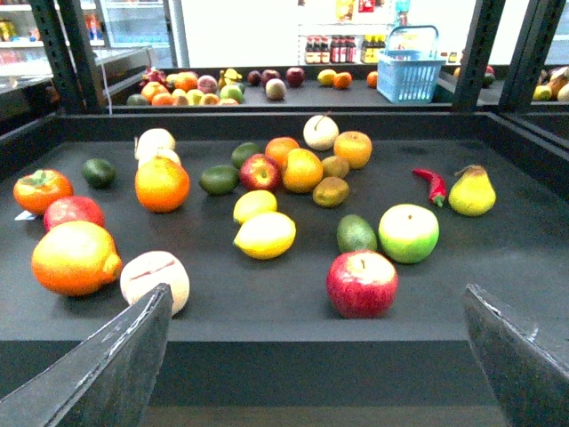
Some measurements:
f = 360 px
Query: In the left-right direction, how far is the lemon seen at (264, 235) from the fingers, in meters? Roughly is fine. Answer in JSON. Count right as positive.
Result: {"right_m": -0.04}
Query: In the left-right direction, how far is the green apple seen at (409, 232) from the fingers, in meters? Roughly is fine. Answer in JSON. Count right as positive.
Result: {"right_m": 0.17}
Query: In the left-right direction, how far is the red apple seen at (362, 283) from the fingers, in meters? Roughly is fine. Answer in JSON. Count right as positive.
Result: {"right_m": 0.08}
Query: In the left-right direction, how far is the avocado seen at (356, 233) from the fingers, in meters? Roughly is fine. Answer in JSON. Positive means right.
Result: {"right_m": 0.10}
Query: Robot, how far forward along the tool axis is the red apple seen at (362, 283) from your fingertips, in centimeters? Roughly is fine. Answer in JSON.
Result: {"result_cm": 23}
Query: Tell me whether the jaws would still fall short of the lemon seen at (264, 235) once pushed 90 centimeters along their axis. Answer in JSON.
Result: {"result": false}
